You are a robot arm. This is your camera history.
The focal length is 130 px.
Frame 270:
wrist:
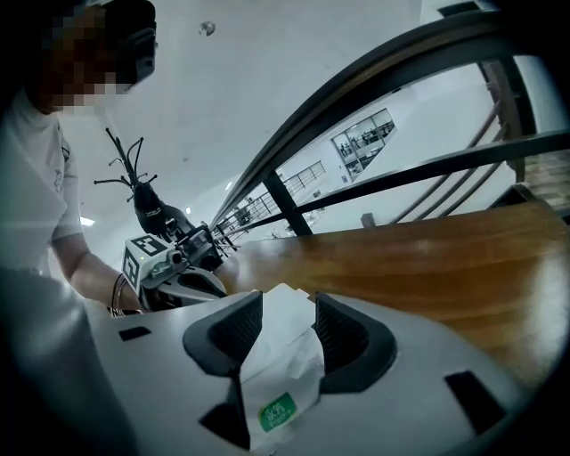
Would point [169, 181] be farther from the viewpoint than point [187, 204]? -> no
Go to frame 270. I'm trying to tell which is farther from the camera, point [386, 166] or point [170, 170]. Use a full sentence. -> Of point [386, 166] and point [170, 170], the camera is farther from point [170, 170].
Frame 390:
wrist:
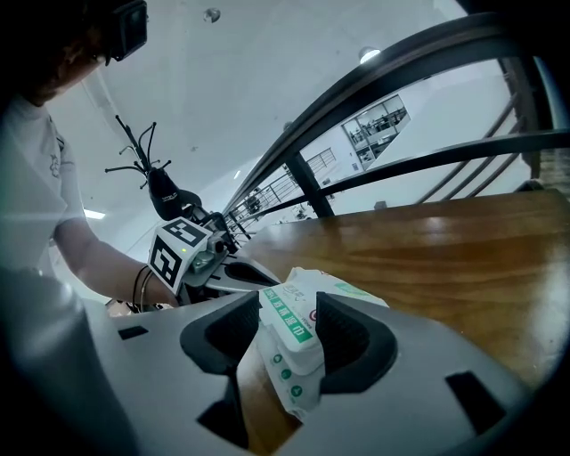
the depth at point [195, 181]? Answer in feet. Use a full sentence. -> Measured from the camera, point [195, 181] is 11.7 ft away.
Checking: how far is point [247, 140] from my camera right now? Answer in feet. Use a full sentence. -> The depth of point [247, 140] is 12.9 ft.
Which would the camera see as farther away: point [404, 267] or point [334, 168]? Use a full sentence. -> Of point [404, 267] and point [334, 168], the one sitting further away is point [334, 168].
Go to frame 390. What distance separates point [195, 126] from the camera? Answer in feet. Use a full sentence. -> Seen from the camera, point [195, 126] lies at a depth of 8.4 ft.
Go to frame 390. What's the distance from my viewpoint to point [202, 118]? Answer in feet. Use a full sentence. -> Along the camera's viewing axis, point [202, 118] is 8.3 ft out.
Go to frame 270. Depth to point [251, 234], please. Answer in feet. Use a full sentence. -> The depth of point [251, 234] is 15.3 ft.
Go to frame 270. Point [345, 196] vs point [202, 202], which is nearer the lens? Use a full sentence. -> Between point [345, 196] and point [202, 202], the one more in the foreground is point [345, 196].
